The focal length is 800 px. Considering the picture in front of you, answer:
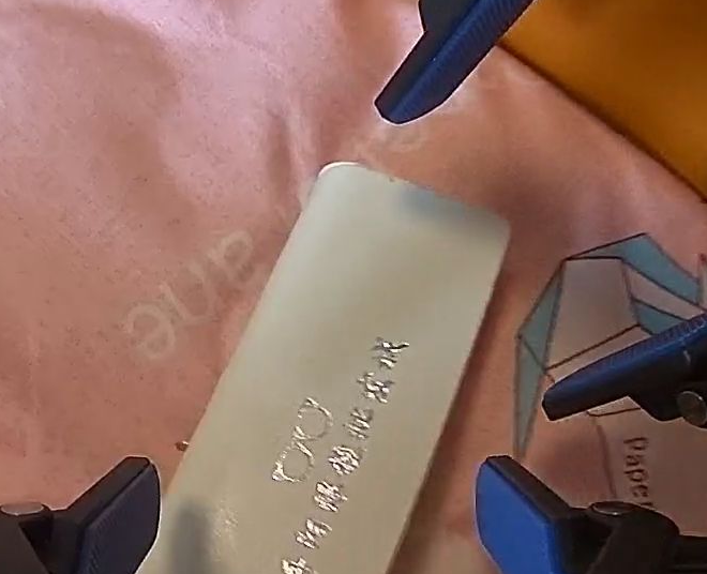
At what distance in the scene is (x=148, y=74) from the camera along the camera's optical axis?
258 millimetres

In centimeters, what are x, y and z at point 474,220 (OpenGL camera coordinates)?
(3.3, 1.8, -21.5)

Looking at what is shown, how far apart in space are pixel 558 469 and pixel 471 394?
0.033 m

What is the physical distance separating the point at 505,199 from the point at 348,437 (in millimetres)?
103

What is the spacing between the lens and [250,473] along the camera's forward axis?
17.8 centimetres

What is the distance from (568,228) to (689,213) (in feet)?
0.151

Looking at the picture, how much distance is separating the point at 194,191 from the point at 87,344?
58mm

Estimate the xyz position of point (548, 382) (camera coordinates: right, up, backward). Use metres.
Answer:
(0.057, -0.028, -0.228)

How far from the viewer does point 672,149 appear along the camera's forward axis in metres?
0.252

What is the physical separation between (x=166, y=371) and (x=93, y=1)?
140 mm

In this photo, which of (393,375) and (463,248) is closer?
(393,375)

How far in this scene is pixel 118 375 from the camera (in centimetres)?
22.0

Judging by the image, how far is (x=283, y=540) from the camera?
0.548ft

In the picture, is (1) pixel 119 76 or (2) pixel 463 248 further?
(1) pixel 119 76

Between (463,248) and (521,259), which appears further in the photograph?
(521,259)

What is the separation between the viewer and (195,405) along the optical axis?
22.1cm

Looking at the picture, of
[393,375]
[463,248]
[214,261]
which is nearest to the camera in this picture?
[393,375]

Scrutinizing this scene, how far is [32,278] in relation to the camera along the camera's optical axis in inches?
8.92

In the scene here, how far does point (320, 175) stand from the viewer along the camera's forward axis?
232mm

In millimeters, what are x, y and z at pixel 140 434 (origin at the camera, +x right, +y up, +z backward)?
(-59, -41, -216)

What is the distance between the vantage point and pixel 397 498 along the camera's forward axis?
0.182 m

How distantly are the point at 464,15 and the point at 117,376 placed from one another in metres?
0.138

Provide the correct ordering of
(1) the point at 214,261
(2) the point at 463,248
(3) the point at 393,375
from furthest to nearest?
(1) the point at 214,261
(2) the point at 463,248
(3) the point at 393,375
